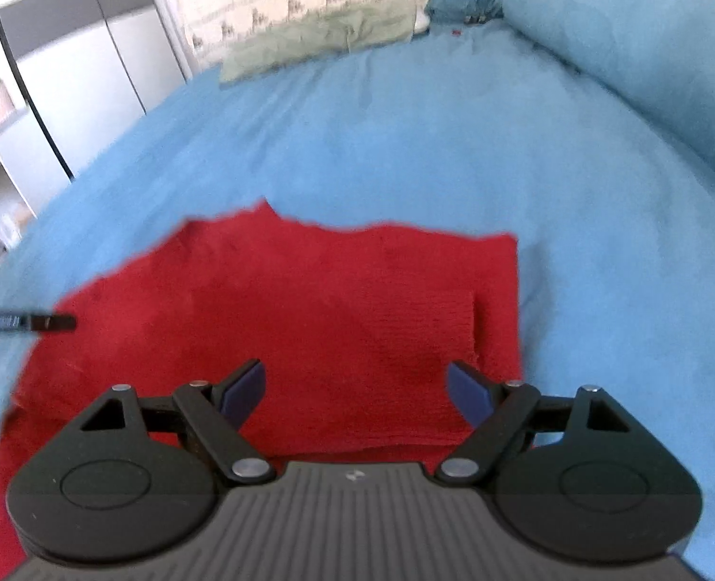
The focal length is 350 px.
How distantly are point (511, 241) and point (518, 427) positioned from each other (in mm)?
160

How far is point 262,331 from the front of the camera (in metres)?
0.215

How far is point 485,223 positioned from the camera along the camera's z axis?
0.794 ft

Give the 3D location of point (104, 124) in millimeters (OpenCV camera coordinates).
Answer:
(-899, -590, 919)

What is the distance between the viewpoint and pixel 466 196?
270mm

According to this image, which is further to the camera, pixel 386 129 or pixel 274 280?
pixel 386 129

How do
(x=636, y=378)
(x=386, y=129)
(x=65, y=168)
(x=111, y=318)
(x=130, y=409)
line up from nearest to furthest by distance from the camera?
1. (x=130, y=409)
2. (x=636, y=378)
3. (x=111, y=318)
4. (x=386, y=129)
5. (x=65, y=168)

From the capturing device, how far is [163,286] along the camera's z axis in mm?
279

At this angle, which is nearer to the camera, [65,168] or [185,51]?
[65,168]

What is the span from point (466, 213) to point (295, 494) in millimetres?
243

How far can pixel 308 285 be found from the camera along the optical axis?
0.231 meters

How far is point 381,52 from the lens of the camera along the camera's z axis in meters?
0.721

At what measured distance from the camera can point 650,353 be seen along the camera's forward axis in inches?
5.46

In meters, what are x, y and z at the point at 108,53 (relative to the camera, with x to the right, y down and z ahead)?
(-0.948, -0.908, 0.865)

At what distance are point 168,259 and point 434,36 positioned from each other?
861 millimetres

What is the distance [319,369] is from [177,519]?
5.72 inches

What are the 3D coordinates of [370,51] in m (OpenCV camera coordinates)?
(0.033, -0.600, 0.747)

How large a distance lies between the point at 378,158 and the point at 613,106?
1.027 ft

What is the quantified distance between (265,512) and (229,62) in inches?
48.05

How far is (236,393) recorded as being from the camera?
10.2 centimetres

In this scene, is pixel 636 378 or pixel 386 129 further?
pixel 386 129

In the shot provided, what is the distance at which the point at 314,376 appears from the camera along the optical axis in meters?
0.184

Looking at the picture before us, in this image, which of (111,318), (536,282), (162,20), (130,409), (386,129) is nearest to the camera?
(130,409)
